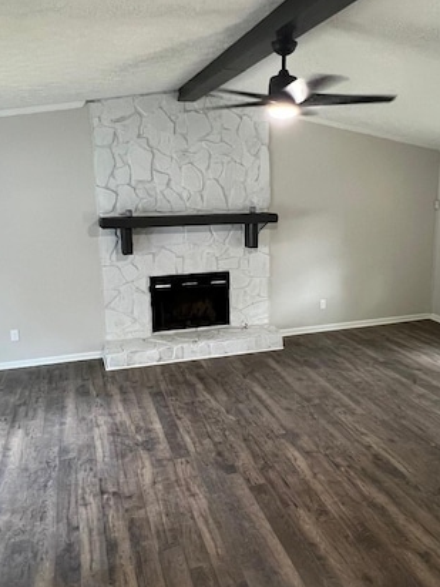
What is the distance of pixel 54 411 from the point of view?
444cm

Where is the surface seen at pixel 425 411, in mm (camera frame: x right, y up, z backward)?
(1759, -994, -4211)

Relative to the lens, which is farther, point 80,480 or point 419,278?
point 419,278

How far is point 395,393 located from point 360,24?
10.3 feet

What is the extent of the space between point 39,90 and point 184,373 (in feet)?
9.76

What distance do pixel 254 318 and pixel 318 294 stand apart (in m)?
0.92

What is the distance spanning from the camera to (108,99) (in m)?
5.19

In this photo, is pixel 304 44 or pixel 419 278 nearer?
pixel 304 44

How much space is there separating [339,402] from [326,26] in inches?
119

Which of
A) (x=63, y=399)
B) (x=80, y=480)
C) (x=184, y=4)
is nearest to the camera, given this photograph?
(x=184, y=4)

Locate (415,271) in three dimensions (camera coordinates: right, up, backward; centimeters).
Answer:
(269, 32, -668)

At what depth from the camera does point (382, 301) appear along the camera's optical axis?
6.62 m

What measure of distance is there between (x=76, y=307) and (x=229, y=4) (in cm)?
380

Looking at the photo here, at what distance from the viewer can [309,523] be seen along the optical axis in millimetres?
2906

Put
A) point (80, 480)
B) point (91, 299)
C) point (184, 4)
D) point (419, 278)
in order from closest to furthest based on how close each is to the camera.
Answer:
point (184, 4)
point (80, 480)
point (91, 299)
point (419, 278)

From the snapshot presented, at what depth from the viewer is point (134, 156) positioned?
211 inches

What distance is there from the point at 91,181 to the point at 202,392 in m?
2.52

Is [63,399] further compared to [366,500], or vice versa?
[63,399]

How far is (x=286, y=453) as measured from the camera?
3.63 m

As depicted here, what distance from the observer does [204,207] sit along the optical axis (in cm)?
569

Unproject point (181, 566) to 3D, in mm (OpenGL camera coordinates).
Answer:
(-192, -1395, -2618)

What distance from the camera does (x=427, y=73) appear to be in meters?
3.46

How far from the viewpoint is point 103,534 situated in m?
2.88
